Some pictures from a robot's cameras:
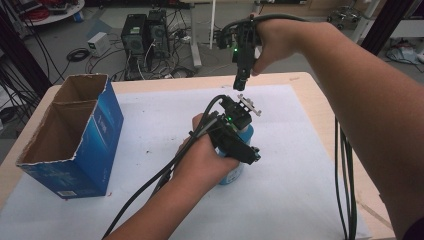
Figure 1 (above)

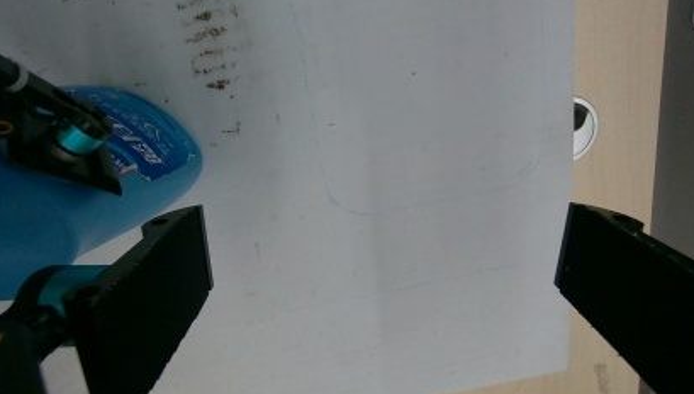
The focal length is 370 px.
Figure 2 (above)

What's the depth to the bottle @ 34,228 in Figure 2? It's roughly 11.9 cm from the lens.
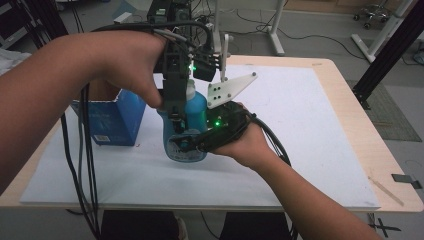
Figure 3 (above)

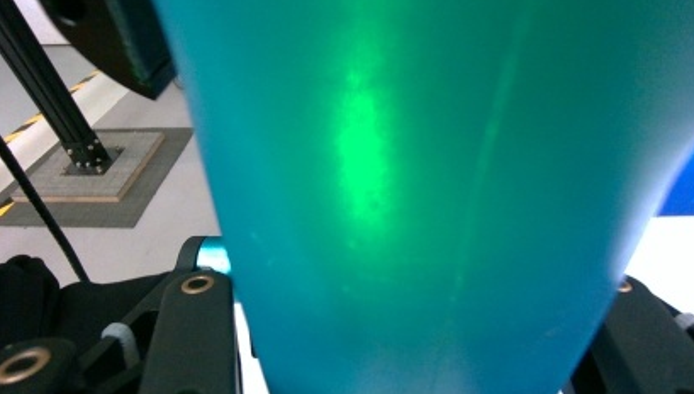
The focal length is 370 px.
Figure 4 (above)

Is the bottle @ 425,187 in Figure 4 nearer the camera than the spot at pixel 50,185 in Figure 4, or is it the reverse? The bottle @ 425,187 in Figure 4 is closer to the camera.
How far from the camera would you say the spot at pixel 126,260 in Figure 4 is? The camera is 118.7 cm from the spot at pixel 126,260 in Figure 4.
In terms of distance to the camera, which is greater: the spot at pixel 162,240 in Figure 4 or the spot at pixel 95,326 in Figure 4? Looks like the spot at pixel 162,240 in Figure 4.
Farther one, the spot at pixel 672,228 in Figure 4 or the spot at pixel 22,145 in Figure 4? The spot at pixel 22,145 in Figure 4, by depth.
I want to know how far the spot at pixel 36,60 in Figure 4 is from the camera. Approximately 128.6 cm.
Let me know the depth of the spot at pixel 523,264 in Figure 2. 32.6 cm or so.
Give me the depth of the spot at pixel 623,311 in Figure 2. Approximately 8.0 cm.
